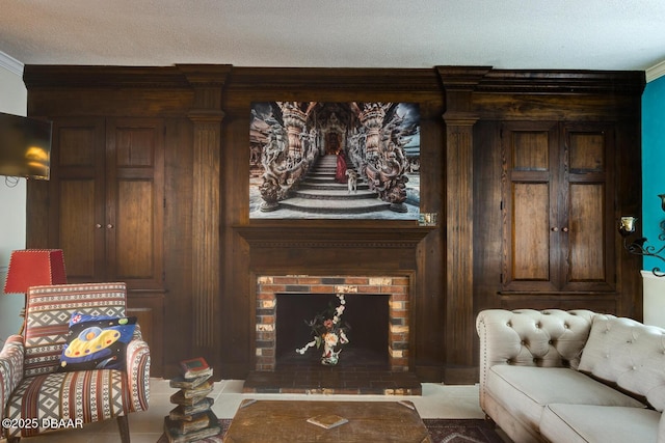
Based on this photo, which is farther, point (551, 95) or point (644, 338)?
point (551, 95)

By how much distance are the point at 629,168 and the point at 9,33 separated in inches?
194

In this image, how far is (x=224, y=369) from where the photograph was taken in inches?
142

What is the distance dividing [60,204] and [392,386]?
3151 mm

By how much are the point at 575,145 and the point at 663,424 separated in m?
2.72

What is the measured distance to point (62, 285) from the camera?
2676 millimetres

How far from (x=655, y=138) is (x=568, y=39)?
4.08 ft

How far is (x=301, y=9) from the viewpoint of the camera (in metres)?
2.65

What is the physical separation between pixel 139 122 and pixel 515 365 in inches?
136

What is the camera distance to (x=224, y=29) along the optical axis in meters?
2.90

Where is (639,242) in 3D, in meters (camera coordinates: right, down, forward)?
(2.40, 0.16, 3.31)

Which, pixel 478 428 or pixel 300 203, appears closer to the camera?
pixel 478 428

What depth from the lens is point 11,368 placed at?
87.8 inches

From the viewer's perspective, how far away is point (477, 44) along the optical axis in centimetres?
310

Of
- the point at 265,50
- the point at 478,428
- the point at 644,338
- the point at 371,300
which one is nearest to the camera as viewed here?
the point at 644,338

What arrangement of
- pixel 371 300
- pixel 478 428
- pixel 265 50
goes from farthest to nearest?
1. pixel 371 300
2. pixel 265 50
3. pixel 478 428

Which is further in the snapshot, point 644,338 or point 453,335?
point 453,335

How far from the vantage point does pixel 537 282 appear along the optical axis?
3627 millimetres

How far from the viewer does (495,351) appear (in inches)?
106

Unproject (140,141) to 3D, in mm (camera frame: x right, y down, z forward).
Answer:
(-1646, -687, 3635)

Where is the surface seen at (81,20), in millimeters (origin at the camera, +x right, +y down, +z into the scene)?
(-1643, -1320, 2771)

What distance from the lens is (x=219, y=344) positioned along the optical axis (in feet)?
11.7

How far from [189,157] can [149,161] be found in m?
0.35
